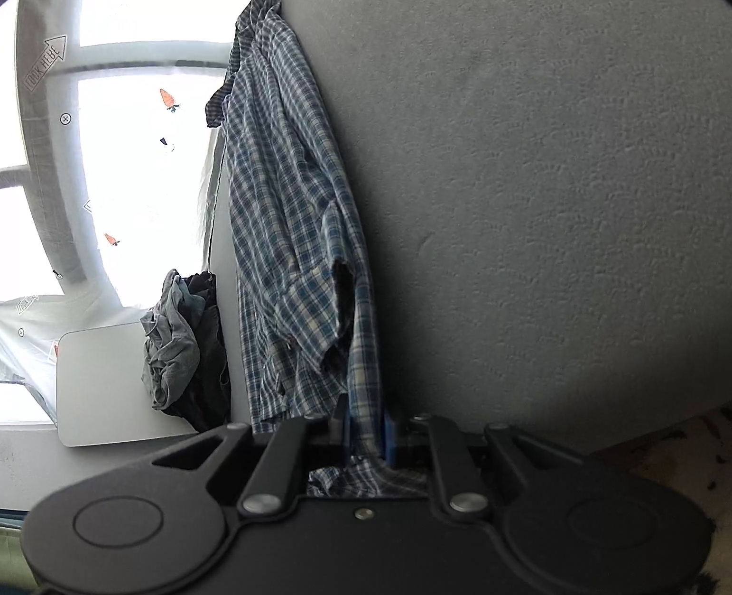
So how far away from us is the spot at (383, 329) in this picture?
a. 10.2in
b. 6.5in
b
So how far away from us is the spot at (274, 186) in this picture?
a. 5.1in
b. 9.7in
b
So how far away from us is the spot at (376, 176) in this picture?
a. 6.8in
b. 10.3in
a
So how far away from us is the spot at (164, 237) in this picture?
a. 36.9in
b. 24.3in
a
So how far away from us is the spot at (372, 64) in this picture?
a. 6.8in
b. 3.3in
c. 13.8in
a
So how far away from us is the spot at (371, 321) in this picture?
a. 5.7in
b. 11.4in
a
